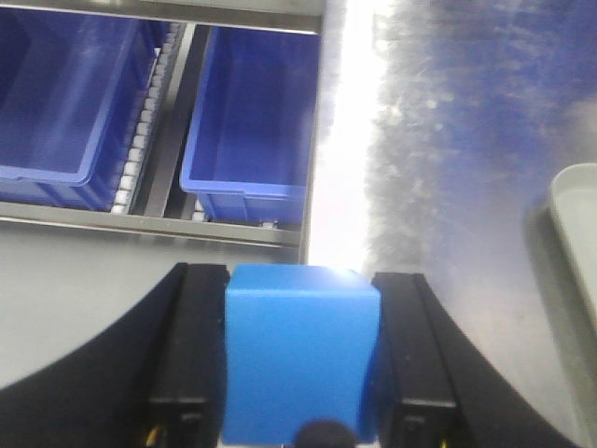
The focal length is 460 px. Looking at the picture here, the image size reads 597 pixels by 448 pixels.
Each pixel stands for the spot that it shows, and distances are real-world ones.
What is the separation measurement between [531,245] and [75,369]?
286mm

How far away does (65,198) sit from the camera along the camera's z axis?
0.87 metres

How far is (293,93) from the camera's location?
3.427 ft

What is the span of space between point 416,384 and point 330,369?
2.6 centimetres

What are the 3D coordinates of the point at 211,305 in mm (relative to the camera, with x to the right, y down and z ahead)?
(-17, 22, 99)

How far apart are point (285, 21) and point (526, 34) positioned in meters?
0.27

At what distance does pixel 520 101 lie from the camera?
36.3cm

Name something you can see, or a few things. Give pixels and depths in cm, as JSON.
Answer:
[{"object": "light blue block", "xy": [300, 355], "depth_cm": 9.9}, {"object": "steel desk", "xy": [448, 187], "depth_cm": 31.4}, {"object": "shelf", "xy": [150, 229], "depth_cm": 92.4}]

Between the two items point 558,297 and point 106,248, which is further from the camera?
point 106,248

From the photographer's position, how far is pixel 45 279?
1047mm

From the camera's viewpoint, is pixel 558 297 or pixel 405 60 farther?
pixel 405 60

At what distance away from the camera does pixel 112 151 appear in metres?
0.89

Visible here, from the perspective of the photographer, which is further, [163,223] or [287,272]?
[163,223]

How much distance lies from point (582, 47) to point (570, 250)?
0.755ft

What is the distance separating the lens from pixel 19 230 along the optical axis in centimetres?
110.7

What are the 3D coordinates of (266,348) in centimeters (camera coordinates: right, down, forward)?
(-0.5, 3.1, 9.8)

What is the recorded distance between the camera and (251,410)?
101 millimetres

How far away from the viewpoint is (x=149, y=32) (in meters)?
1.02
